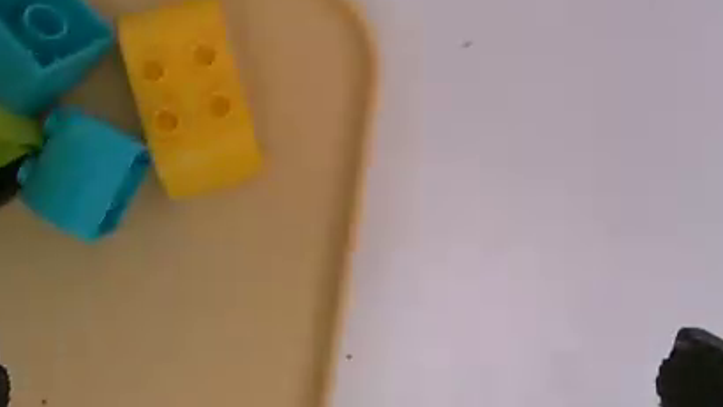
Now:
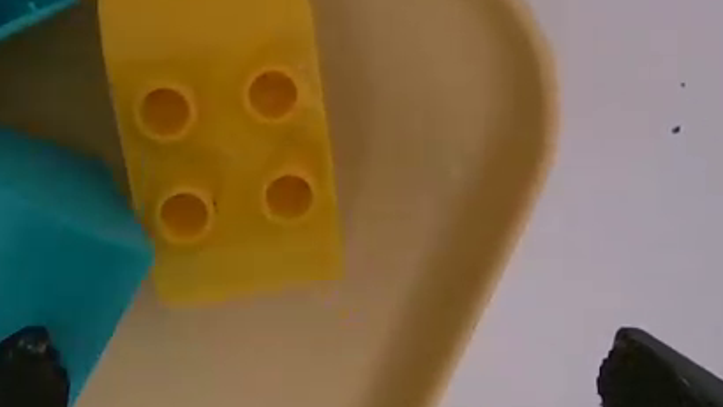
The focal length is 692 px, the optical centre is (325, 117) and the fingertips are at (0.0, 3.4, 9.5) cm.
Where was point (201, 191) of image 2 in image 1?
[173, 109]
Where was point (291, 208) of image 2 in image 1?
[220, 112]
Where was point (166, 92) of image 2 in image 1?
[152, 63]
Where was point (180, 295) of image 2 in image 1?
[175, 170]
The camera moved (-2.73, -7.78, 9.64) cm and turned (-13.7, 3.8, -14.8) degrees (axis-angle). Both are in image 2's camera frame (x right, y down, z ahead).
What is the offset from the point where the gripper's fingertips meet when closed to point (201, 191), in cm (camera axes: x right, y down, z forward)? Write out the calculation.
In image 1: (173, 109)
Lens distortion: small
With the camera's turn undone = (173, 109) rotated by (13.7, -3.8, 14.8) degrees = (147, -108)
Shift in y = -108 - 191 = -299 px
Pixels from centre = -108 - 117 = -225 px
Depth = (focal length × move down - pixels from centre × move ahead) / shift = (692 × (-7.78) - (-225) × 9.64) / (-299) = (-5383.76 - (-2169)) / (-299) = -3214.76 / (-299) = 10.8 cm
Right of the camera = (x - centre x) × depth / focal length = (201 - 325) × 10.8 / 692 = -1.9 cm
Down from the camera = (y - centre y) × depth / focal length = (191 - 117) × 10.8 / 692 = 1.2 cm
From the fingertips = (right, down, depth) - fingertips = (-1.9, 1.2, 10.8) - (0.0, 3.4, 9.5) = (-1.9, -2.2, 1.3) cm
If I closed now, would that point be between the fingertips? no
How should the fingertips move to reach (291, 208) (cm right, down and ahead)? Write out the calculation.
In image 1: (220, 112)
Lens distortion: small
With the camera's turn undone = (220, 112) rotated by (13.7, -3.8, 14.8) degrees = (195, -91)
Shift in y = -91 - 208 = -299 px
Pixels from centre = -91 - 117 = -208 px
Depth = (focal length × move down - pixels from centre × move ahead) / shift = (692 × (-7.78) - (-208) × 9.64) / (-299) = (-5383.76 - (-2005.12)) / (-299) = -3378.64 / (-299) = 11.3 cm
Right of the camera = (x - centre x) × depth / focal length = (291 - 325) × 11.3 / 692 = -0.6 cm
Down from the camera = (y - centre y) × depth / focal length = (208 - 117) × 11.3 / 692 = 1.5 cm
From the fingertips = (right, down, depth) - fingertips = (-0.6, 1.5, 11.3) - (0.0, 3.4, 9.5) = (-0.6, -1.9, 1.8) cm
If I closed now, would that point be between the fingertips? no
